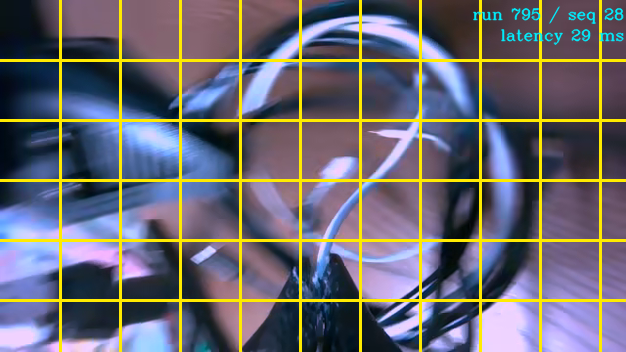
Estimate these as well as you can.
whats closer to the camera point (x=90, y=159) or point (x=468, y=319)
point (x=90, y=159)
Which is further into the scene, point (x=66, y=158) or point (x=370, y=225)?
point (x=370, y=225)
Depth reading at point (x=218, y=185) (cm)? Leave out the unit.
11.5
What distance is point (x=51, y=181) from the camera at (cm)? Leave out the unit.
11.1
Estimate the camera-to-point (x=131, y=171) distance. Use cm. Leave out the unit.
11.2
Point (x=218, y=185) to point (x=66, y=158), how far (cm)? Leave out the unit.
5.3
